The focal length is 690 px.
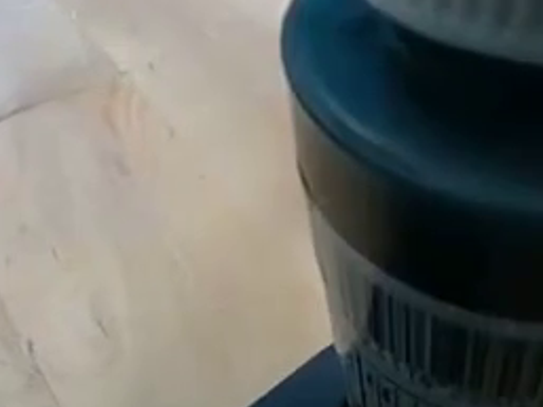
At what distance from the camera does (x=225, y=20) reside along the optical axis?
0.181 m

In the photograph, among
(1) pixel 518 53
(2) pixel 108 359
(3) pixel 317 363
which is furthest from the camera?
(2) pixel 108 359

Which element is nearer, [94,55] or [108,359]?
[108,359]

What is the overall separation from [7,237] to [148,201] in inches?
1.02

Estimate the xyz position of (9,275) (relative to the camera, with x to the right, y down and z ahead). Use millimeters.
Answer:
(-45, 13, 135)

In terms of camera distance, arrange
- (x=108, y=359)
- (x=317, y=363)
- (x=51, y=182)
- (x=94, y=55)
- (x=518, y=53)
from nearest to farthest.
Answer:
(x=518, y=53) → (x=317, y=363) → (x=108, y=359) → (x=51, y=182) → (x=94, y=55)

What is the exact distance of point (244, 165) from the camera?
5.72 inches

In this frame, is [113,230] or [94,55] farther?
[94,55]

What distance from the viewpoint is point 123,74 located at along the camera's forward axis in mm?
171

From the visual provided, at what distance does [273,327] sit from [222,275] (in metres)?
0.015

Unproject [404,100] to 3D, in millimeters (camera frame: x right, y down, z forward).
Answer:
(9, -7, 44)

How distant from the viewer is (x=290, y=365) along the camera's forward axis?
4.43 inches

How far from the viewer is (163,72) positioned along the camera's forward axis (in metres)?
0.170

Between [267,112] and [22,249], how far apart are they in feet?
0.181

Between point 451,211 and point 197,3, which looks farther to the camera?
point 197,3

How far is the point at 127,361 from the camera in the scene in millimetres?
118

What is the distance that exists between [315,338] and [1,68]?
107 millimetres

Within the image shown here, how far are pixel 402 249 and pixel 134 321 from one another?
85 millimetres

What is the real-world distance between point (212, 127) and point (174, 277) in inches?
1.54

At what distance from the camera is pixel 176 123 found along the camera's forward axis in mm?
157

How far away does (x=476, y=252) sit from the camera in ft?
0.140

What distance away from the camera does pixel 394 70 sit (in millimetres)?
45

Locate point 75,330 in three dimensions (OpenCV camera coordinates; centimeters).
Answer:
(-3.2, 2.2, 12.4)
